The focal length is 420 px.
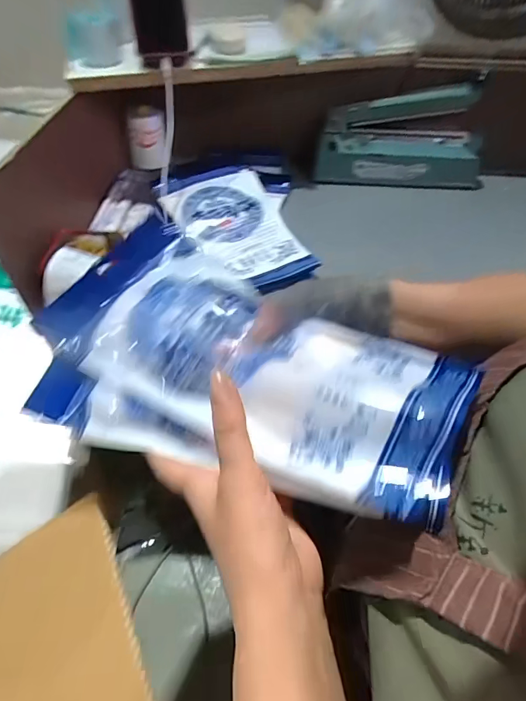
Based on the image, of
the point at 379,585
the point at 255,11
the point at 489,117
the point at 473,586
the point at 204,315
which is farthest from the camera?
the point at 489,117

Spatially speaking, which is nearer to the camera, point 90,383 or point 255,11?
point 90,383

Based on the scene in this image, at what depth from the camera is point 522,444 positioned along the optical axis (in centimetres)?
22.8

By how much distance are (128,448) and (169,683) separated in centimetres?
69.4

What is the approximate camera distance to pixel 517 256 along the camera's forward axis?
88.5 centimetres

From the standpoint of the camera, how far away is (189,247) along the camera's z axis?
0.38 metres

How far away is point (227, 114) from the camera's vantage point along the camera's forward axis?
31.82 inches

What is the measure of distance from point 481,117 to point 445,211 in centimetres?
16.8

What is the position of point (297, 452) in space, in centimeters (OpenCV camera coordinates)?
(2.1, 6.2, 25.6)

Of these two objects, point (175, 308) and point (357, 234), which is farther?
point (357, 234)

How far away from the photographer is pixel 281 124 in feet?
2.84

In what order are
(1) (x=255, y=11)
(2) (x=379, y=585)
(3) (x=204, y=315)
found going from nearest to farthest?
(2) (x=379, y=585) → (3) (x=204, y=315) → (1) (x=255, y=11)

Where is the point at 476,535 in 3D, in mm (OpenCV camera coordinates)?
(108, 94, 215)

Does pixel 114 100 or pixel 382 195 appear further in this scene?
pixel 382 195

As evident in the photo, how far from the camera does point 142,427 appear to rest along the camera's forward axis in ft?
1.02

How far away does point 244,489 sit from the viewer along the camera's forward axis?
0.22 m

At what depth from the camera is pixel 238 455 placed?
0.23 meters

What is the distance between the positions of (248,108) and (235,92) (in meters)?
0.07

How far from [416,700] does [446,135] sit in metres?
0.84

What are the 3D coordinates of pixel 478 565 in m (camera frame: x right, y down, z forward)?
(0.099, 0.099, 0.194)

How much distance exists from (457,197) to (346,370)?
2.335 ft

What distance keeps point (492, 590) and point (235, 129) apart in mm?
892

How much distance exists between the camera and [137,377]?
0.31 m
